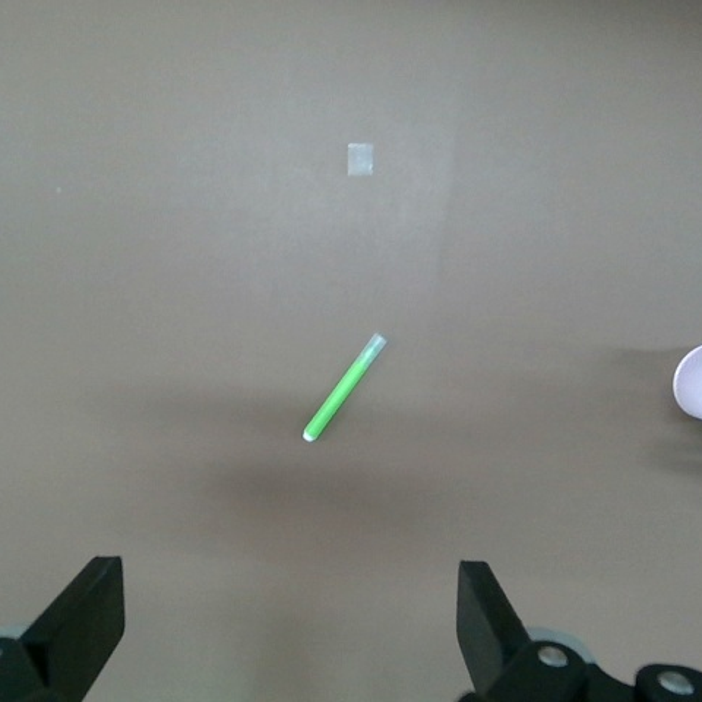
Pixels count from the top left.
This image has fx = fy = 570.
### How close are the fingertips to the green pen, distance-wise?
42.4 cm

